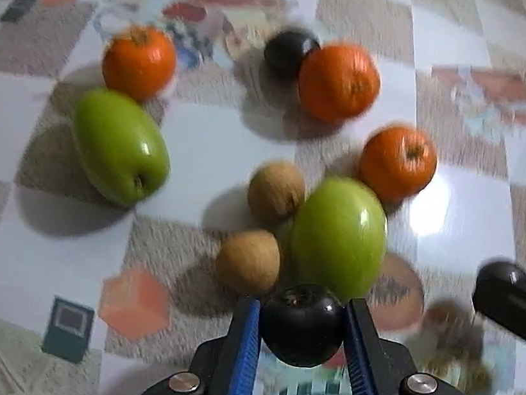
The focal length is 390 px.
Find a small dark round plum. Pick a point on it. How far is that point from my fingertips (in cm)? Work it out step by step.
Where the fingertips would meet: pixel (296, 306), depth ~ 13.1 cm
Small dark round plum: pixel (303, 318), depth ~ 11.5 cm
Ahead = object depth - fingertip depth = 11.5 - 13.1 = -1.6 cm
Right of the fingertips ~ 0.2 cm
Down from the fingertips ~ 0.0 cm
Distance = sqrt(ahead**2 + right**2 + down**2) = sqrt((-1.6)**2 + 0.2**2 + 0.0**2) = 1.6 cm
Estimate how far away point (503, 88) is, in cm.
24.6
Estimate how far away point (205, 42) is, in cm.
20.2
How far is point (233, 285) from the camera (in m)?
0.145
